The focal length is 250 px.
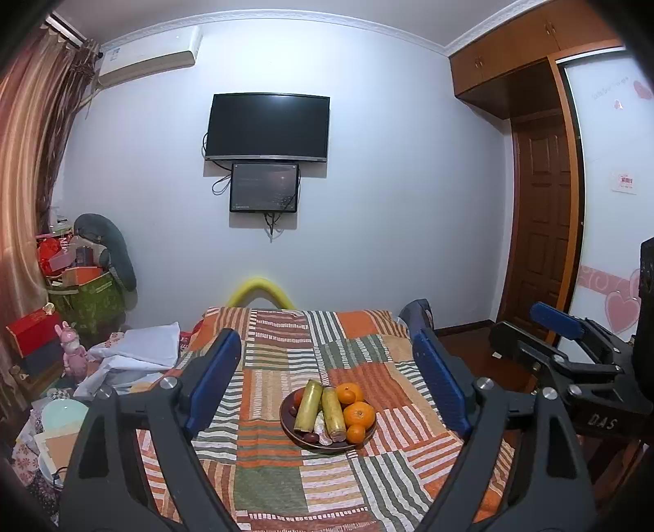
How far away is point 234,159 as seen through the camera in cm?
129.6

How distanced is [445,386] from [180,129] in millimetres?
1753

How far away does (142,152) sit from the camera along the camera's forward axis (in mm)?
1187

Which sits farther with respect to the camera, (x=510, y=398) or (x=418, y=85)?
(x=418, y=85)

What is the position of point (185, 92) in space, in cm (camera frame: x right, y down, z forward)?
(-93.9, -112.6, 116.7)

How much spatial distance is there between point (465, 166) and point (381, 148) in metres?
0.767

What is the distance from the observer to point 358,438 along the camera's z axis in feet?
1.184

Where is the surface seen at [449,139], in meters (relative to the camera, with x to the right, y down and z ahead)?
(0.942, -0.967, 1.617)

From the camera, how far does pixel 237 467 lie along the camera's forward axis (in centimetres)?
29.4

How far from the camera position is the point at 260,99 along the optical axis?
1.237 meters

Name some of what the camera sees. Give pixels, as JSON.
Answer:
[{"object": "striped quilt", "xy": [278, 483]}]

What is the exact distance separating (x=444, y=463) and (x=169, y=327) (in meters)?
1.060

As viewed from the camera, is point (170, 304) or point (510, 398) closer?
point (510, 398)

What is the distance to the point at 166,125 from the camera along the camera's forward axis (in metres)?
1.192

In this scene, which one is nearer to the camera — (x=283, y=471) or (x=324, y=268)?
(x=283, y=471)

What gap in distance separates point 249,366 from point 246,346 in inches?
2.85

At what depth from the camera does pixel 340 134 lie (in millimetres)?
1455

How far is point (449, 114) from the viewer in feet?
5.169
